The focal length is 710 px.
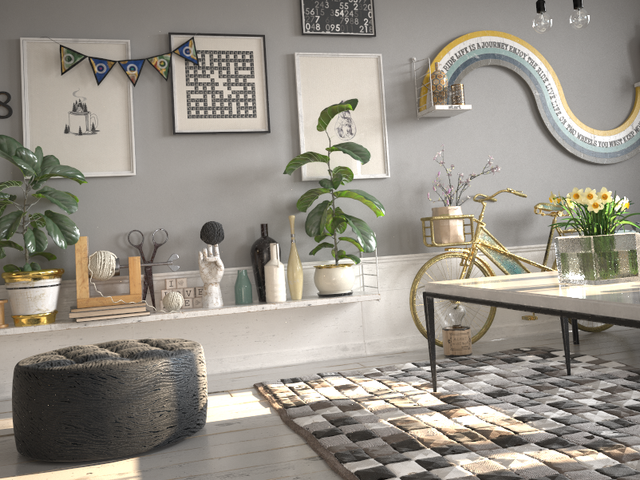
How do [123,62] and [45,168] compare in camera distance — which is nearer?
[45,168]

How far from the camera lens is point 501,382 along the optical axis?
3.29 m

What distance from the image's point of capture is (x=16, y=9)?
392 centimetres

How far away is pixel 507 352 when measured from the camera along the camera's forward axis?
4025mm

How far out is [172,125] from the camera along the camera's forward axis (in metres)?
4.11

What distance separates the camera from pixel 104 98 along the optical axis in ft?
13.2

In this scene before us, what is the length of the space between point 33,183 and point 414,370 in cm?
218

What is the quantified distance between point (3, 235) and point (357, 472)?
2.22 m

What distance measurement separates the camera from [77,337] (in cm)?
399

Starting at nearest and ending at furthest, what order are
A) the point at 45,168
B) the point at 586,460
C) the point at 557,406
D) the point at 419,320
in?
the point at 586,460 < the point at 557,406 < the point at 45,168 < the point at 419,320

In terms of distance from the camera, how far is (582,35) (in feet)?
16.1

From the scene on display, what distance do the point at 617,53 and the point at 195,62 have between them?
9.99ft

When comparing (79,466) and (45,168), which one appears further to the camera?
(45,168)

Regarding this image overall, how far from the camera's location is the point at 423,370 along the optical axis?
3702mm

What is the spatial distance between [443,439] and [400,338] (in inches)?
79.9

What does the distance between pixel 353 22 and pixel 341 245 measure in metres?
1.42

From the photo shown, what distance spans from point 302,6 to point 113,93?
4.19ft

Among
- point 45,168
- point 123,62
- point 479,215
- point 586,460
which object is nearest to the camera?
point 586,460

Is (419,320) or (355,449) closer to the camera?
(355,449)

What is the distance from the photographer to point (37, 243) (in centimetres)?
358

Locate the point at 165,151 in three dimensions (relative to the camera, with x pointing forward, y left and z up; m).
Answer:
(4.13, 0.90, 0.52)

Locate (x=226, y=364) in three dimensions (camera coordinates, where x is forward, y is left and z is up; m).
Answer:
(4.19, 0.54, -0.72)

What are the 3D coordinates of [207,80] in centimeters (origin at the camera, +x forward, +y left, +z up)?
(418, 67, 95)
